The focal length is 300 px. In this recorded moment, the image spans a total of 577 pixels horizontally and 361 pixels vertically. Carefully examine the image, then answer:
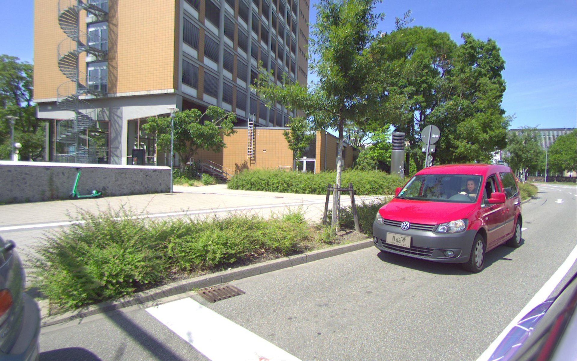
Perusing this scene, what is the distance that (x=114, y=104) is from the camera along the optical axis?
28065 millimetres

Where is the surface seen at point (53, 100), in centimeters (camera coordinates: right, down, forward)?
(-2340, -748, 3020)

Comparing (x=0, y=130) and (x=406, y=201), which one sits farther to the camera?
(x=0, y=130)

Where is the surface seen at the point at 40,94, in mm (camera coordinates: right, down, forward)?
(-25176, -8156, 30806)

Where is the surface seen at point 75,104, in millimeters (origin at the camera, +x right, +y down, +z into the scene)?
(-18587, -6153, 26488)

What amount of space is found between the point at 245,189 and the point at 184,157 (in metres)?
8.48

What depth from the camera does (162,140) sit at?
75.1ft

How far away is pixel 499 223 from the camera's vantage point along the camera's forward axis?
5429 millimetres

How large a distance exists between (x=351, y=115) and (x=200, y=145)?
2024 centimetres

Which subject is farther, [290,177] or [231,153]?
[231,153]

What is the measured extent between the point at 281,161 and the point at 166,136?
994 cm

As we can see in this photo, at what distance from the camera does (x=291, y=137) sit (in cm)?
2088

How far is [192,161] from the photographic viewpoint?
28406mm

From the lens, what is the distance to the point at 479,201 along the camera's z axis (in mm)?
5079

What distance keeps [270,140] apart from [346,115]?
20.8 meters

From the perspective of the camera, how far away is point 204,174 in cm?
2412

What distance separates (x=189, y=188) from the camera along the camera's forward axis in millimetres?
19704

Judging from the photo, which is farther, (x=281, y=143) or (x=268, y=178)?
(x=281, y=143)

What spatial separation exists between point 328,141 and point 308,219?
2080cm

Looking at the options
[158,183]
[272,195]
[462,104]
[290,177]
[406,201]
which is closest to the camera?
[406,201]

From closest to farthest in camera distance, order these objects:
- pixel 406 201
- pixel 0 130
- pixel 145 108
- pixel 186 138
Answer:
pixel 406 201, pixel 186 138, pixel 145 108, pixel 0 130

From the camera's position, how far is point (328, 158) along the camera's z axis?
95.2ft

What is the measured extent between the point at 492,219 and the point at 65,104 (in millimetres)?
36798
